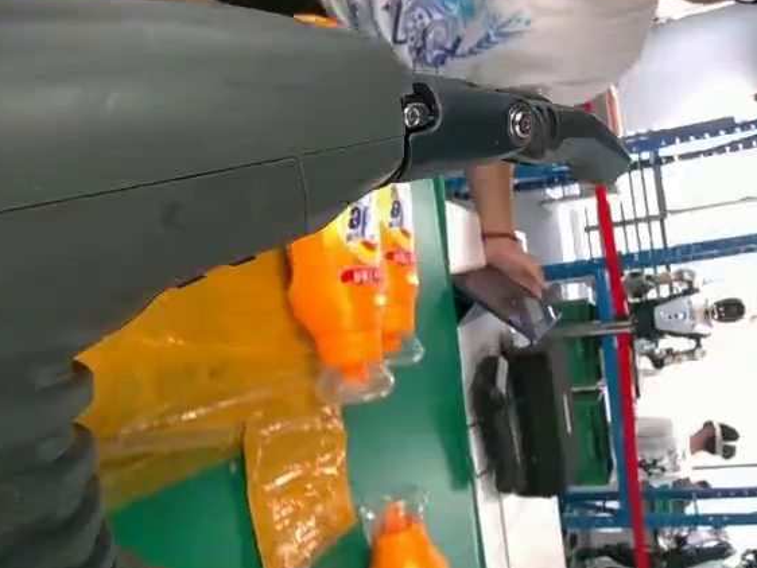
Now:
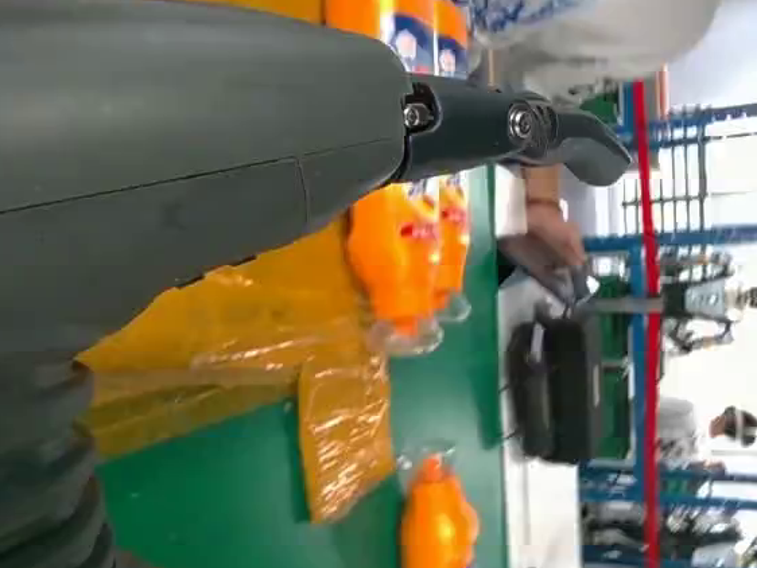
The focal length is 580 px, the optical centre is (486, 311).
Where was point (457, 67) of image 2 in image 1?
hidden
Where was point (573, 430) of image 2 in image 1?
[546, 461]
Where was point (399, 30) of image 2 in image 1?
hidden
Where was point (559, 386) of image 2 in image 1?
[529, 418]
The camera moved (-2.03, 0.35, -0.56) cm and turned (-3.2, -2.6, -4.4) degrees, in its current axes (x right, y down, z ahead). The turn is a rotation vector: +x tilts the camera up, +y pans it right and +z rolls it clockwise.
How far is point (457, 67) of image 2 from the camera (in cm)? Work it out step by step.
Same point in image 1: hidden, so can't triangulate
Depth by eye ≈ 51.2 cm
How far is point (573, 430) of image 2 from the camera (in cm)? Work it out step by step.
Same point in image 1: (546, 461)
Lens distortion: small
Corrected for the turn = (546, 461) rotated by (3.2, 2.6, 4.4) degrees = (561, 433)
Disparity in x = 561 − 573 = -12 px
Pixels from centre = 561 − 486 = 75 px
Depth = (focal length × move right − pixels from centre × move ahead) / disparity = (580 × (-2.03) − 75 × (-0.56)) / (-12) = (-1177.4 − (-42)) / (-12) = -1135.4 / (-12) = 94.6 cm
